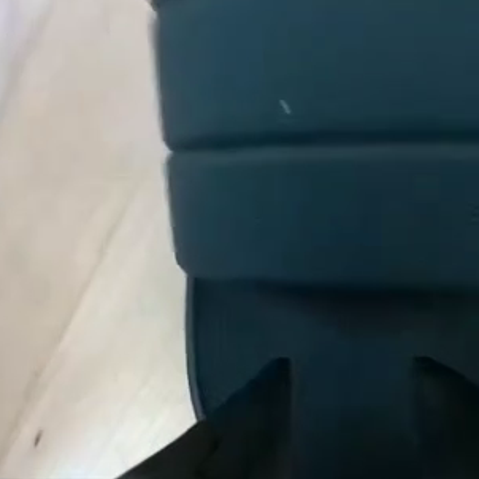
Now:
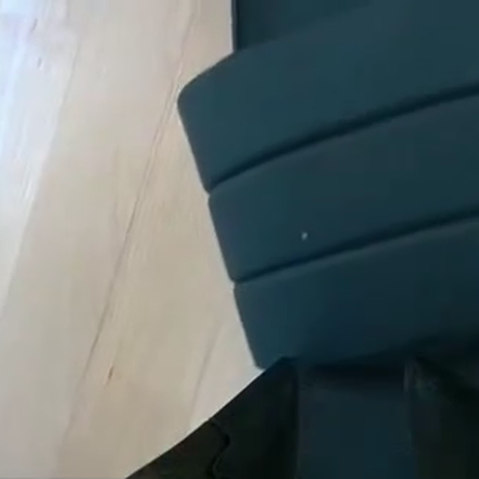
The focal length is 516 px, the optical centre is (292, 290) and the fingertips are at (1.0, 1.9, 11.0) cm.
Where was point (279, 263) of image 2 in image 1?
[241, 139]
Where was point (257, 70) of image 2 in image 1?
out of view
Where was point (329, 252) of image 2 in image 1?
[313, 138]
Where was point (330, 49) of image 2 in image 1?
out of view
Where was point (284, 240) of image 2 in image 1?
[255, 110]
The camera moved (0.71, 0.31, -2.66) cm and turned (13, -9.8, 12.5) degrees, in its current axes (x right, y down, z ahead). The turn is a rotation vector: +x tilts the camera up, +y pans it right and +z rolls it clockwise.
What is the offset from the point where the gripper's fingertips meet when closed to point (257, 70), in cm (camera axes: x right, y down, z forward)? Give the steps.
Match in image 1: out of view, so can't triangulate
Depth ≈ 11.3 cm
Right of the camera = (x − centre x) × depth ÷ focal length = (257 − 292) × 11.3 ÷ 516 = -0.8 cm
Down from the camera = (y − centre y) × depth ÷ focal length = (70 − 290) × 11.3 ÷ 516 = -4.8 cm
Offset = (right, down, depth) − fingertips = (-0.8, -4.8, 11.3) − (1.0, 1.9, 11.0) = (-1.8, -6.7, 0.3) cm
If I closed now, would that point be between the fingertips? no
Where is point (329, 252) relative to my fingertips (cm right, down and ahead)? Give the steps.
Match in image 1: (313, 138)
Lens distortion: small
Corrected for the turn = (313, 138) rotated by (-13, 9.8, -12.5) degrees = (379, 247)
Parallax in x = 379 − 329 = 50 px
Pixels from centre = 379 − 292 = 87 px
Depth = (focal length × move right − pixels from centre × move ahead) ÷ parallax = (516 × 0.71 − 87 × (-2.66)) ÷ 50 = (366.36 − (-231.42)) ÷ 50 = 597.78 ÷ 50 = 12.0 cm
Right of the camera = (x − centre x) × depth ÷ focal length = (329 − 292) × 12.0 ÷ 516 = 0.9 cm
Down from the camera = (y − centre y) × depth ÷ focal length = (252 − 290) × 12.0 ÷ 516 = -0.9 cm
Offset = (right, down, depth) − fingertips = (0.9, -0.9, 12.0) − (1.0, 1.9, 11.0) = (-0.1, -2.8, 1.0) cm
If I closed now, would that point be between the fingertips? no
